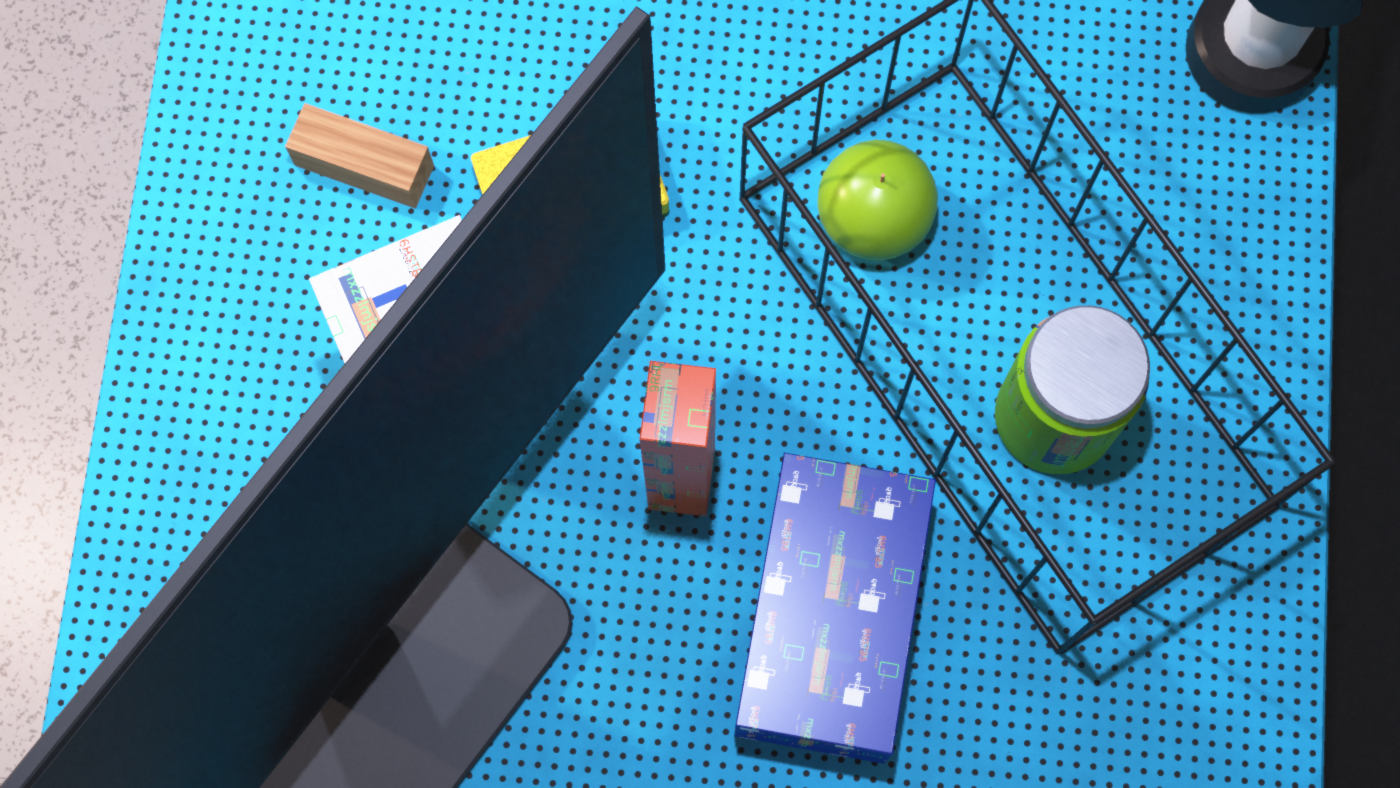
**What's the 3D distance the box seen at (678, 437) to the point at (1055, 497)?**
1 ft

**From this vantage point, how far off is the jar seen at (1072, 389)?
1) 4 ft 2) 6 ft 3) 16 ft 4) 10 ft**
1)

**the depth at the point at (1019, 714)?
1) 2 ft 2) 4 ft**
2)

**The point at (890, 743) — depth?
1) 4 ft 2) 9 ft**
1)

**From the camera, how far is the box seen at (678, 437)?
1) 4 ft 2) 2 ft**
1)

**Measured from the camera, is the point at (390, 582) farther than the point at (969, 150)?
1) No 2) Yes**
1)

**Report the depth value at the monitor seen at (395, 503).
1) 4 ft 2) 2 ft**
1)

